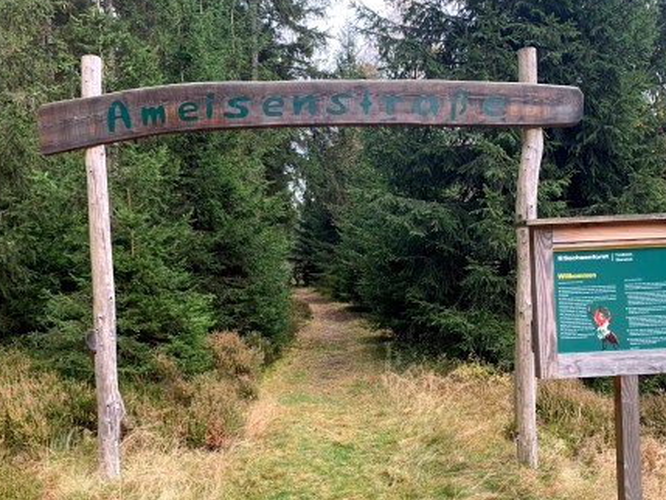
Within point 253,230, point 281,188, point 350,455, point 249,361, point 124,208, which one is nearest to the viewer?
point 350,455

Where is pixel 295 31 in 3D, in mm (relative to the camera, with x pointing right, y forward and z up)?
(-1273, 20207, 7502)

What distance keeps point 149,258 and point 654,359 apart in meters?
6.17

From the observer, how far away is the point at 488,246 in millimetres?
9600

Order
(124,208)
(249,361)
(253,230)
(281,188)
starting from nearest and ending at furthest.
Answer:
(124,208)
(249,361)
(253,230)
(281,188)

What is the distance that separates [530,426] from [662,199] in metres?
5.70

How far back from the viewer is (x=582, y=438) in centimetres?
648

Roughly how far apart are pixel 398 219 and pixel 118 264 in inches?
174

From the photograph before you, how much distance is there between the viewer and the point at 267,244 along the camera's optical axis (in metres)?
12.3

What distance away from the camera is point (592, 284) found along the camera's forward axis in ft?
11.9

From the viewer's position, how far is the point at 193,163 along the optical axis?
1161 centimetres

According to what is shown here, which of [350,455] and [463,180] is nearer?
[350,455]

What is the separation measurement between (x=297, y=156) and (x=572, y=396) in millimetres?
13934

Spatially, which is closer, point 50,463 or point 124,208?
point 50,463

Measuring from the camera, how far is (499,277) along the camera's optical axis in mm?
9561

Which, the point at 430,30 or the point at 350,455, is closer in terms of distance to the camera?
the point at 350,455

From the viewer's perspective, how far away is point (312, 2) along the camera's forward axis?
2013 cm

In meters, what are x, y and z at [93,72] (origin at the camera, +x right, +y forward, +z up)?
(-2.24, 5.54, 1.66)

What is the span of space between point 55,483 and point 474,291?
23.8 feet

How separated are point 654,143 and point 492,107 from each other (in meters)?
6.10

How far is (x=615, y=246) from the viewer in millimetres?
3621

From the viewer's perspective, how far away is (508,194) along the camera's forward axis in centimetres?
1001

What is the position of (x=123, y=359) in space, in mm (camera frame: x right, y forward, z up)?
(-2892, 7931, -1518)
